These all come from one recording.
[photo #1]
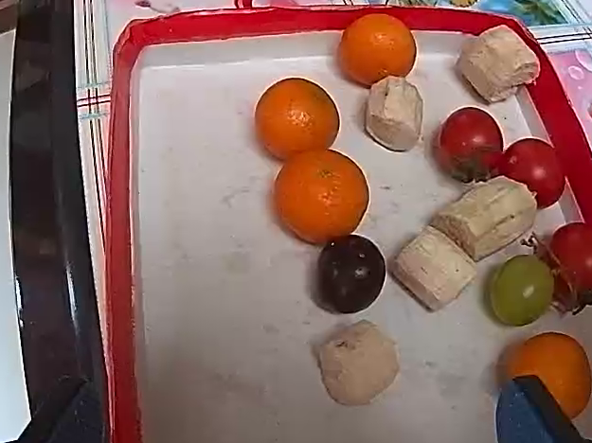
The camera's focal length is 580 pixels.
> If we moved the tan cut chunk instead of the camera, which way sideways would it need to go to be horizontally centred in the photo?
Left.
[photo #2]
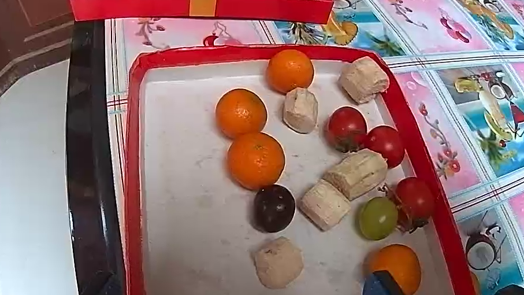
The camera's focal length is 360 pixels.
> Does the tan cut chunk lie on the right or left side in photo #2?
Right.
